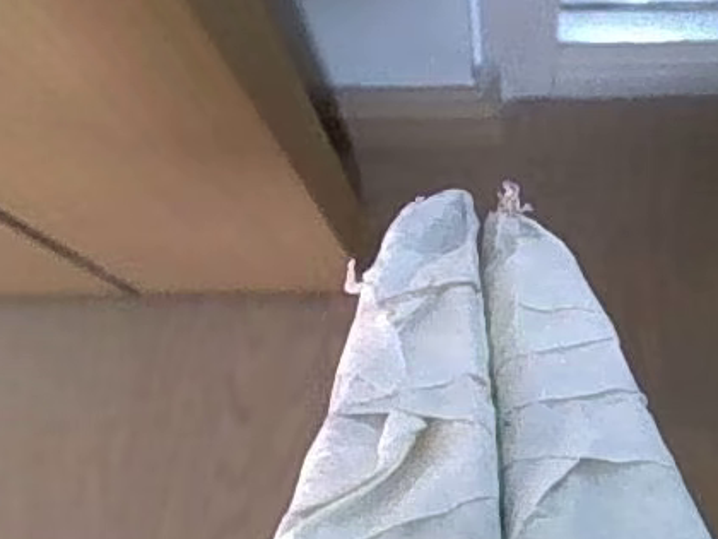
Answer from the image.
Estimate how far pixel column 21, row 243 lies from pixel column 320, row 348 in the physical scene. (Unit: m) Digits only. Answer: 0.226
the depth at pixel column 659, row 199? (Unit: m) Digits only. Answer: 0.746
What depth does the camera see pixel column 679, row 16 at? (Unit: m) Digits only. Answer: 0.698
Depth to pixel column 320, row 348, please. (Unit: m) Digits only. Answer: 0.747
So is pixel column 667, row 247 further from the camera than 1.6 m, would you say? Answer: no
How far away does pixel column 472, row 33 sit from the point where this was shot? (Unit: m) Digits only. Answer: 0.658
